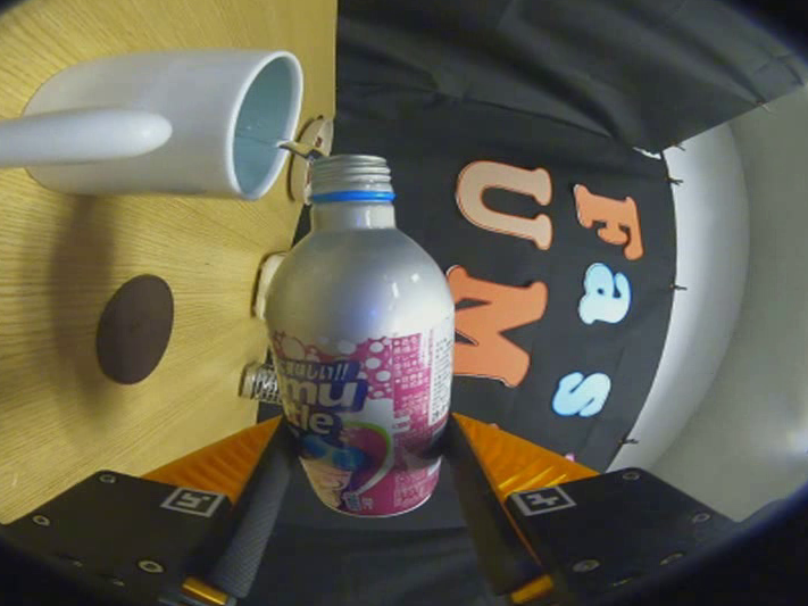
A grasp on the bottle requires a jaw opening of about 58mm.
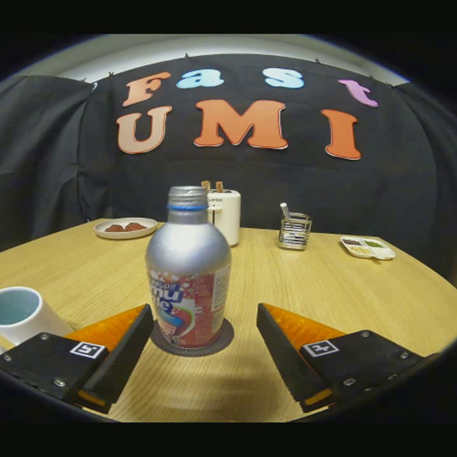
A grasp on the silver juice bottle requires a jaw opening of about 71mm.
